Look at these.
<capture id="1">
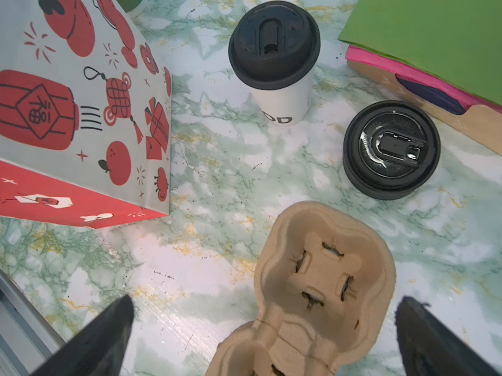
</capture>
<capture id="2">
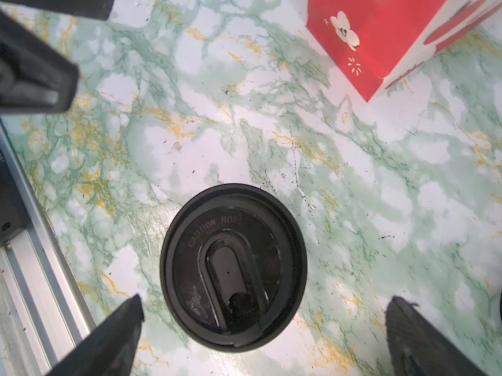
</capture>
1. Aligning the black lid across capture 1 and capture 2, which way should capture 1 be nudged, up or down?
down
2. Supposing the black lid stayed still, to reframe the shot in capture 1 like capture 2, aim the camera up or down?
up
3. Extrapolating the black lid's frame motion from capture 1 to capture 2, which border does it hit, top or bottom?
bottom
